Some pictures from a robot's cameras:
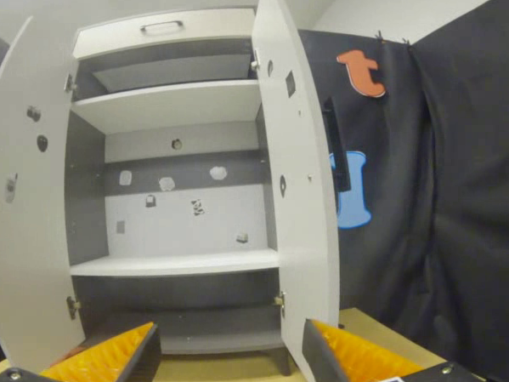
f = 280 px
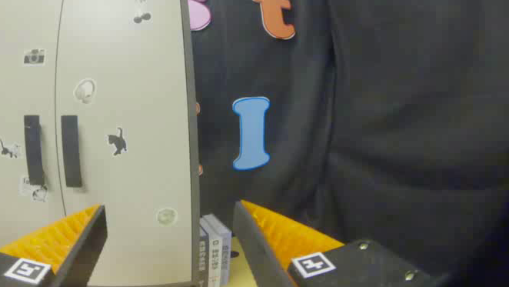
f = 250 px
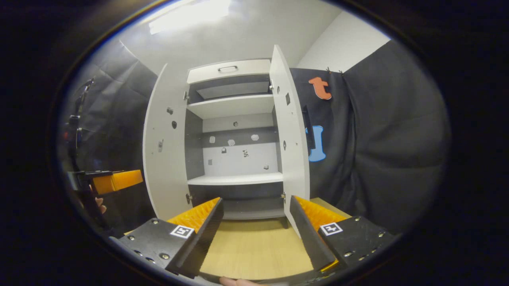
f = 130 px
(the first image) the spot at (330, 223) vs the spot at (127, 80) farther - The spot at (127, 80).
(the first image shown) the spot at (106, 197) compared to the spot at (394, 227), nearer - The spot at (106, 197).
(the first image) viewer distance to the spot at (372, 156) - 94.6 centimetres.
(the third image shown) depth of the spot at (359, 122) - 78.7 centimetres.
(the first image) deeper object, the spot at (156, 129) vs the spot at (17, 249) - The spot at (156, 129).
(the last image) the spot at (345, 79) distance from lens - 82.9 centimetres.
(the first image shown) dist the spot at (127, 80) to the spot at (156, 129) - 20.9 centimetres.
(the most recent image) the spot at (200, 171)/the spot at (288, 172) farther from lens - The spot at (200, 171).
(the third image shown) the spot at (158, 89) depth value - 32.2 centimetres.
